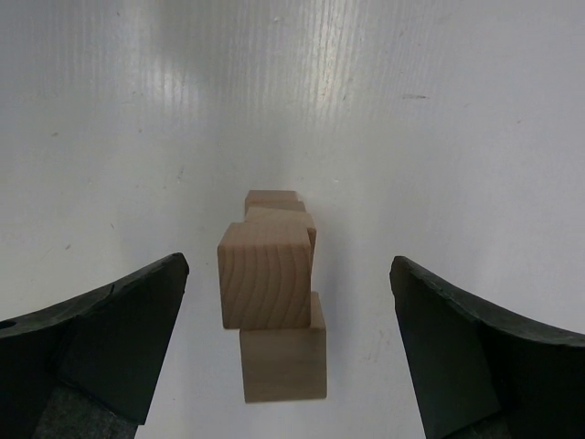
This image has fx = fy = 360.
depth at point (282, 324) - 12.0 cm
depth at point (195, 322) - 25.0 cm
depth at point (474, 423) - 7.8 cm
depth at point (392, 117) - 22.2 cm
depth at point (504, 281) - 25.4 cm
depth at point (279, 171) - 22.7 cm
